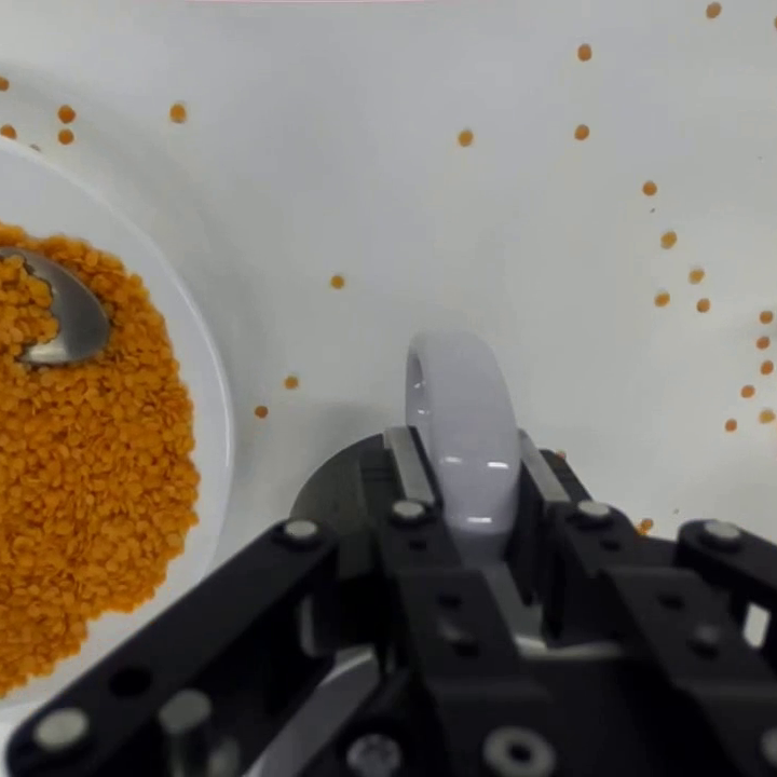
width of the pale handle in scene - 0.8 inches
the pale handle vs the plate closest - the pale handle
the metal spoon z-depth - 8.5 inches
